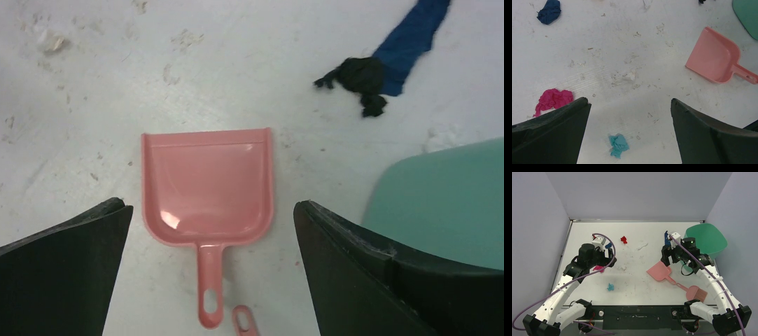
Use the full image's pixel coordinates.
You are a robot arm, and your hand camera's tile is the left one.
Input: How far away along the pointing direction is the pink plastic dustpan located at (x=206, y=186) from the gripper fingertips, in cm?
Output: 12.4 centimeters
Input: How far do I need to slide sideways to line up with the pink plastic dustpan located at (x=206, y=186), in cm?
Output: 0.9 centimeters left
